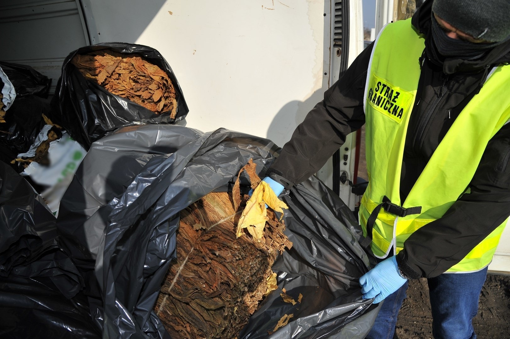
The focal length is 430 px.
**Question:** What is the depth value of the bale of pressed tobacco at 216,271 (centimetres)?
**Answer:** 130.6

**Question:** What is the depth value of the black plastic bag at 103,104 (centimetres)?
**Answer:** 170.3

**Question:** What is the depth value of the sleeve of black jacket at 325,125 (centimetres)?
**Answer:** 139.0

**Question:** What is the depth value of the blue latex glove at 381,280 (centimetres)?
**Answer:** 128.3

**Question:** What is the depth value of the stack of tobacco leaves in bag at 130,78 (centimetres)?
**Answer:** 176.8

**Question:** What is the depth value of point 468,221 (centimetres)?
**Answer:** 113.7

